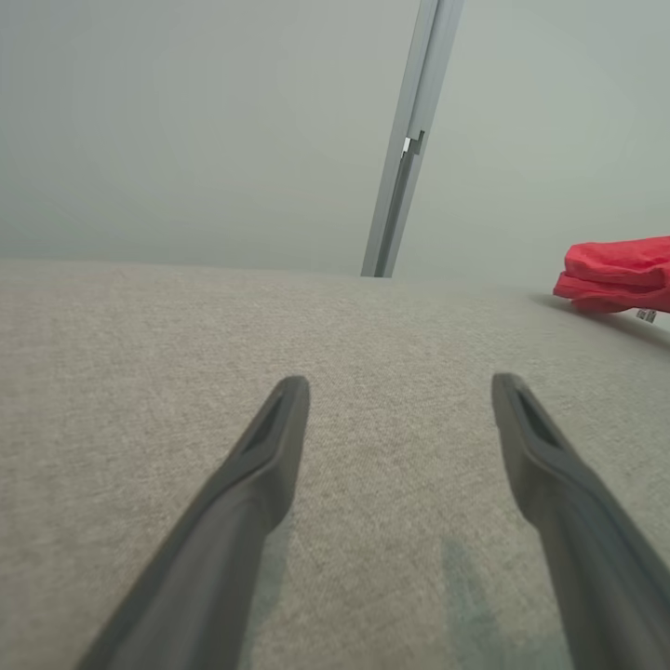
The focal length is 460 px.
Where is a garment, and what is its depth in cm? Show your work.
Position in the image: (649, 280)
Endpoints: (648, 309), (655, 237)
Size in pixels = sqrt((655 - 648)^2 + (309 - 237)^2) = 72 px
Actual size ≈ 6.6 cm
Distance = focal length * actual size / size in pixels = 460 * 6.6 / 72 = 42.2 cm
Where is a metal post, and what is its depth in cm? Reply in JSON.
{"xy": [397, 167], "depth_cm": 70.8}
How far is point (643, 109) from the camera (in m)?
0.95
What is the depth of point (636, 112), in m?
0.95
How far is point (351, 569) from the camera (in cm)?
11.0
